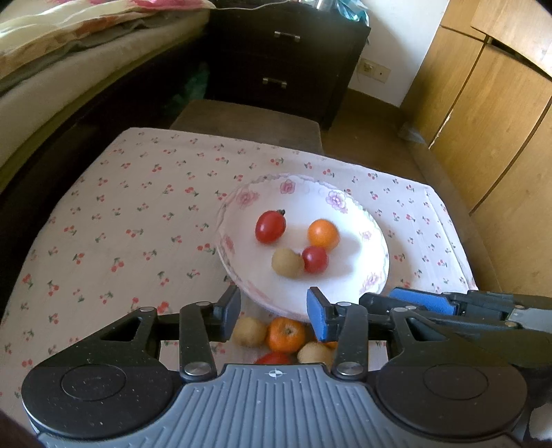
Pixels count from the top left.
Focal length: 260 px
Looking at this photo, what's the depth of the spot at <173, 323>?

Roughly 0.090 m

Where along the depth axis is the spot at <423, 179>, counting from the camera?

Roughly 1.020 m

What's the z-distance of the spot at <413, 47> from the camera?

Roughly 0.947 m

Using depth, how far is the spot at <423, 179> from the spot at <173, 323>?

Roughly 1.204 m

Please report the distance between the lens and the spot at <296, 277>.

Roughly 0.253 m

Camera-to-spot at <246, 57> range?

Roughly 0.786 m

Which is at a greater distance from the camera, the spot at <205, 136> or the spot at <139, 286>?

The spot at <205, 136>

